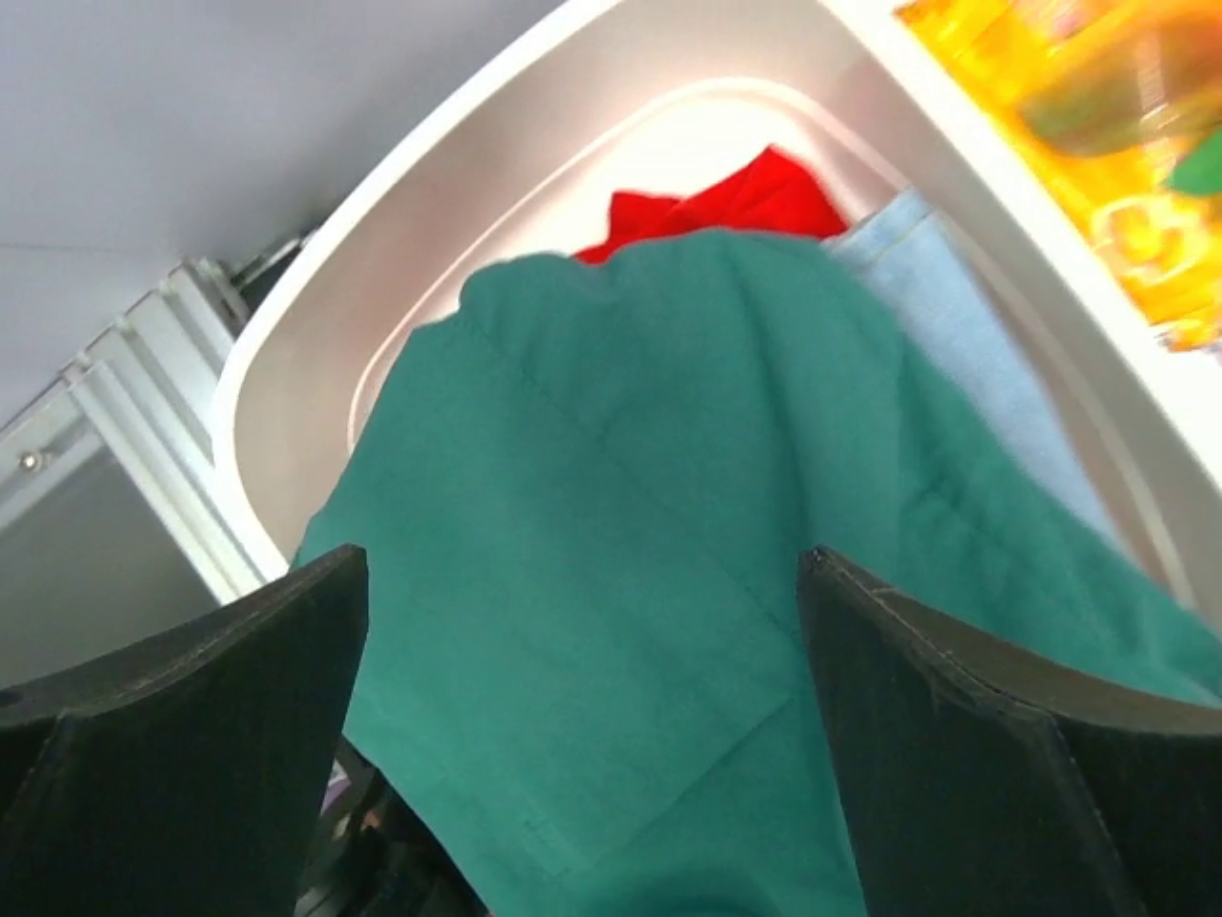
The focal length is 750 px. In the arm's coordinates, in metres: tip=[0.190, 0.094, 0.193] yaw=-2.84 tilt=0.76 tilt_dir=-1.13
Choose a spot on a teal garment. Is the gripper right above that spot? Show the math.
Teal garment: at (600, 463)
Going straight down, the gripper lands at: (631, 492)
Gap right in the image ≈ -0.010 m
Gap up in the image ≈ 0.008 m
Image right, in the arm's axes = (cos(yaw), sin(yaw)) = (cos(-2.84), sin(-2.84)) = (-0.955, -0.297)
Image up, in the arm's axes = (-sin(yaw), cos(yaw)) = (0.297, -0.955)
Move = gap right × image right + gap up × image up = -0.010 × (-0.955, -0.297) + 0.008 × (0.297, -0.955) = (0.012, -0.005) m
New position = tip + move = (0.190, 0.094) + (0.012, -0.005) = (0.202, 0.089) m
Length of the move = √(0.012² + (-0.005)²) = 0.013 m
Lined up (within 0.02 m)? 0.013 < 0.02, so yes
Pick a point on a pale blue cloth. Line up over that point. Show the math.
Pale blue cloth: at (902, 253)
Going straight down, the gripper lands at: (631, 492)
Gap right in the image ≈ 0.084 m
Gap up in the image ≈ 0.074 m
Image right, in the arm's axes = (cos(yaw), sin(yaw)) = (cos(-2.84), sin(-2.84)) = (-0.955, -0.297)
Image up, in the arm's axes = (-sin(yaw), cos(yaw)) = (0.297, -0.955)
Move = gap right × image right + gap up × image up = 0.084 × (-0.955, -0.297) + 0.074 × (0.297, -0.955) = (-0.058, -0.096) m
New position = tip + move = (0.190, 0.094) + (-0.058, -0.096) = (0.132, -0.002) m
Length of the move = √((-0.058)² + (-0.096)²) = 0.112 m
Lined up to begin with (within 0.02 m)? 0.112 ≥ 0.02, so no
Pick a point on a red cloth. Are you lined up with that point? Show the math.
Red cloth: at (770, 195)
Going straight down, the gripper lands at: (631, 492)
Gap right in the image ≈ 0.045 m
Gap up in the image ≈ 0.102 m
Image right, in the arm's axes = (cos(yaw), sin(yaw)) = (cos(-2.84), sin(-2.84)) = (-0.955, -0.297)
Image up, in the arm's axes = (-sin(yaw), cos(yaw)) = (0.297, -0.955)
Move = gap right × image right + gap up × image up = 0.045 × (-0.955, -0.297) + 0.102 × (0.297, -0.955) = (-0.013, -0.111) m
New position = tip + move = (0.190, 0.094) + (-0.013, -0.111) = (0.177, -0.017) m
Length of the move = √((-0.013)² + (-0.111)²) = 0.112 m
Lined up (within 0.02 m)? 0.112 ≥ 0.02, so no
